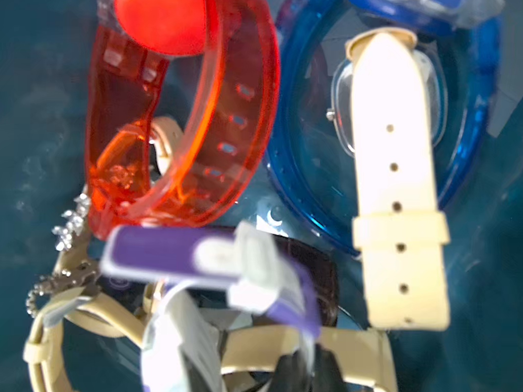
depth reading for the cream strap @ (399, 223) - 6 centimetres
